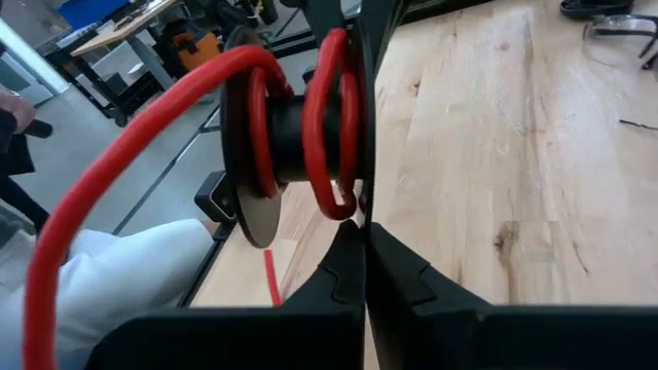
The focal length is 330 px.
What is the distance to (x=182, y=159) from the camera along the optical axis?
2.360 meters

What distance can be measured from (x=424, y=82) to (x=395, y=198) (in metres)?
0.199

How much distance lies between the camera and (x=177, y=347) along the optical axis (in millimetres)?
35

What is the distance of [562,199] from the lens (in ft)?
0.834

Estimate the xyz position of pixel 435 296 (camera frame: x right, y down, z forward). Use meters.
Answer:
(0.020, 0.021, 0.061)

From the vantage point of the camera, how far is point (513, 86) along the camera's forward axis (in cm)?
36.5

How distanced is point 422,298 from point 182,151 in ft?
8.663

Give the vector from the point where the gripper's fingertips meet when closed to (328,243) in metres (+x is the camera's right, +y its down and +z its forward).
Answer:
(-0.010, 0.040, 0.208)

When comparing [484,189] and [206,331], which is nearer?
[206,331]

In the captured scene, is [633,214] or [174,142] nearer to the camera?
[633,214]

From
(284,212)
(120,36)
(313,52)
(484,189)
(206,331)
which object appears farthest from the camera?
(120,36)

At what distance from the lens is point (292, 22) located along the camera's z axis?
3.548 meters

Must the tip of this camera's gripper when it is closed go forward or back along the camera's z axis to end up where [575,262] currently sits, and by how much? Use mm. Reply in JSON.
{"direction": "forward", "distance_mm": 111}

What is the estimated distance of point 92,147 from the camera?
3129 millimetres

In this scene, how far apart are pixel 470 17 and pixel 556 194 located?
1.214ft

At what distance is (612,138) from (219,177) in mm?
374

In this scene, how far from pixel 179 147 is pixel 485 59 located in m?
2.513

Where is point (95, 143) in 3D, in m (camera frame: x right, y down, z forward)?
(-2.224, -0.367, 3.158)

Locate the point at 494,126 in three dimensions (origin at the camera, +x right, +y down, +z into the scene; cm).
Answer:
(16.8, -5.5, 33.5)

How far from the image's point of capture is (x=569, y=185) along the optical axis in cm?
26.0

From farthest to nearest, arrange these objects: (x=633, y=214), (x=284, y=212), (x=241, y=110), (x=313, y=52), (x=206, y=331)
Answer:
(x=313, y=52), (x=284, y=212), (x=633, y=214), (x=241, y=110), (x=206, y=331)

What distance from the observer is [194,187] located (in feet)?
6.692

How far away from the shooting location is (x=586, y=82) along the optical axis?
1.072ft

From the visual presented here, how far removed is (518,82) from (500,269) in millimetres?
233

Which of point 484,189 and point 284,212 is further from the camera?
point 284,212

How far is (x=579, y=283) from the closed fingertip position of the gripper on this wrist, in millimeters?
189

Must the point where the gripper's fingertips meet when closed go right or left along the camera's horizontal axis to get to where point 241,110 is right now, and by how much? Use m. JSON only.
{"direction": "left", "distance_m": 0.034}
